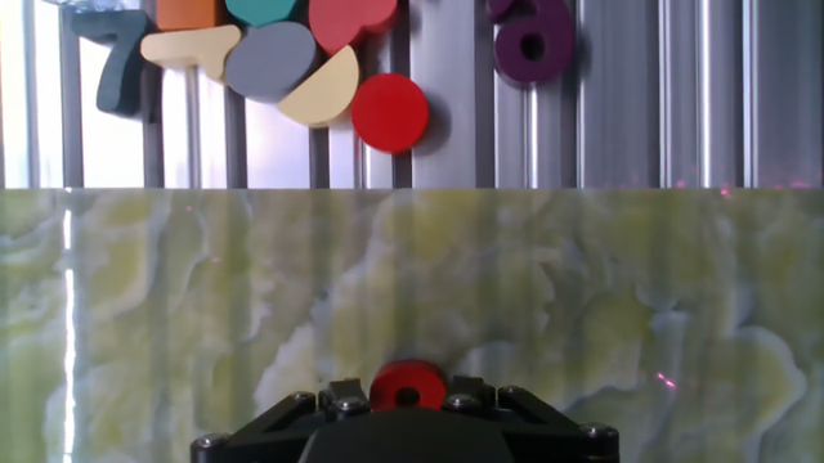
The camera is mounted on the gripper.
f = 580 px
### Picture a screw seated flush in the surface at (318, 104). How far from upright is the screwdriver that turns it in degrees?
about 6 deg

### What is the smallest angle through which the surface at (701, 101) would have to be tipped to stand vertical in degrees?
about 90 deg

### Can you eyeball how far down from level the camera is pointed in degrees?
about 88 deg

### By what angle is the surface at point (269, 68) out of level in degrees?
about 3 deg

